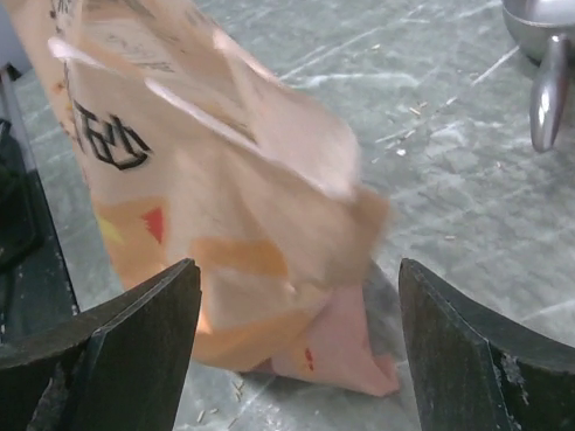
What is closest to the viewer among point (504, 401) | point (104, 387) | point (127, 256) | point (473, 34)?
point (504, 401)

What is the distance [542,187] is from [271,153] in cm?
20.9

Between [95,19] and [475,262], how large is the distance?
0.22 meters

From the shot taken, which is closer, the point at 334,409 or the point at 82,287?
the point at 334,409

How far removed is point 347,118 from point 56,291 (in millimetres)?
267

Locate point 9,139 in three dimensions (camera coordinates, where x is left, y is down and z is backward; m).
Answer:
(0.316, -0.086, -0.538)

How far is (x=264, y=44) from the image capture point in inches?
18.23

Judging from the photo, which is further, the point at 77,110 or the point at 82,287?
the point at 82,287

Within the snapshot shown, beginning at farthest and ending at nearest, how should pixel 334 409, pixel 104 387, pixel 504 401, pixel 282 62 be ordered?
pixel 282 62
pixel 334 409
pixel 104 387
pixel 504 401

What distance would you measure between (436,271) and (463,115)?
0.12 m

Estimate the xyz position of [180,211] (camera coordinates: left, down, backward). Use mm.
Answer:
(37, -1, -164)

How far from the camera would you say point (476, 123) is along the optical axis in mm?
309

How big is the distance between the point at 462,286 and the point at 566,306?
2.04 inches

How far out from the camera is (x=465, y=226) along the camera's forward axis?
10.60 inches

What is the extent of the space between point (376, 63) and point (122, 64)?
0.933 feet

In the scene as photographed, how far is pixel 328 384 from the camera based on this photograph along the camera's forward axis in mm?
248

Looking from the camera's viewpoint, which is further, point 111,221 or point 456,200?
point 456,200

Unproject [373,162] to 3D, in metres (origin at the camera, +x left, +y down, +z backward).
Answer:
(-0.061, -0.037, -0.324)

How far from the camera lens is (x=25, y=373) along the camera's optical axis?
6.4 cm

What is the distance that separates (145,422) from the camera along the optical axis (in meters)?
0.10

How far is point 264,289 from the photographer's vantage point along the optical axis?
6.80 inches

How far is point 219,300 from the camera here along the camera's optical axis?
17.8cm

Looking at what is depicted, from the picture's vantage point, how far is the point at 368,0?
1.443 feet
